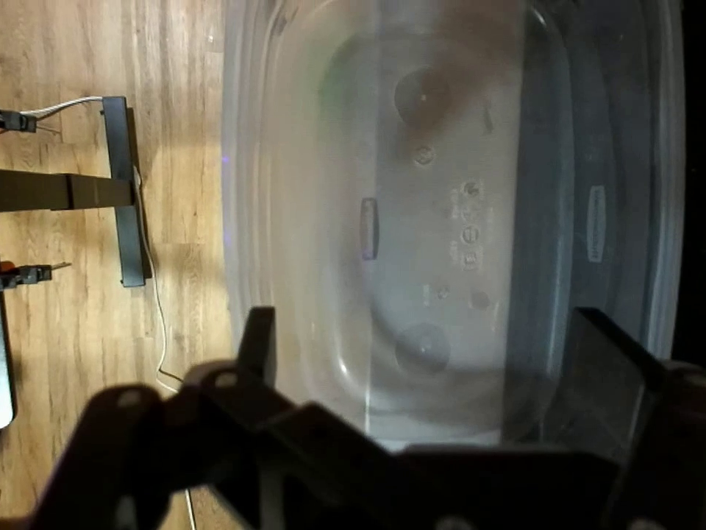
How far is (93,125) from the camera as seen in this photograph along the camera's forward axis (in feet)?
5.538

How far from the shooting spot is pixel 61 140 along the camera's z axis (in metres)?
1.678

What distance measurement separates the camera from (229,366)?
0.385ft

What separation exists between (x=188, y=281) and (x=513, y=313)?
5.500 ft

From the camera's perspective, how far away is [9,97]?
1648 millimetres

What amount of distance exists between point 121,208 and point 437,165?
1659 millimetres

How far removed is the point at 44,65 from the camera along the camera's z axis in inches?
65.34

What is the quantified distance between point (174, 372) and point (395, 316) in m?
1.733

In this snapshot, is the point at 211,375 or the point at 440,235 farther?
the point at 440,235

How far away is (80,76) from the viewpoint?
1.685 meters

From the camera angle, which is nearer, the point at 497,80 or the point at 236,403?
the point at 236,403

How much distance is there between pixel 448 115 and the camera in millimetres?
241

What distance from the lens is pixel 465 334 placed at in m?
0.250

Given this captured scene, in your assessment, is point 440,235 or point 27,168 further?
point 27,168

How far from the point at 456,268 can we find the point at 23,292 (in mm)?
1848

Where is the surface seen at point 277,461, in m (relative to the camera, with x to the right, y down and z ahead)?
(-0.013, 0.033, 0.090)

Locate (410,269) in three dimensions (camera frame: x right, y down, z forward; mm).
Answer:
(26, 2, 245)
